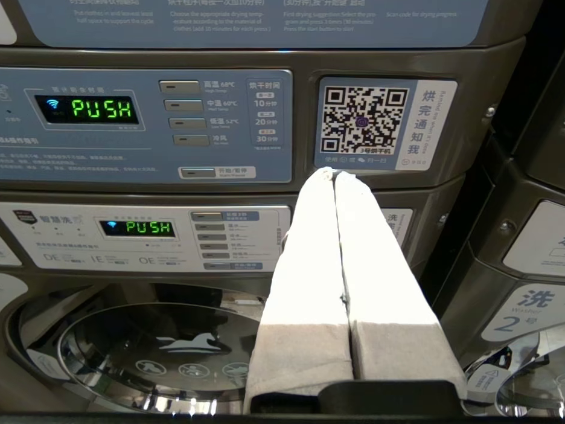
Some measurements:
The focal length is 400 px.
distance camera to the display seen at (86, 109): 289 mm
the display seen at (86, 109) longest dimension: 71 mm
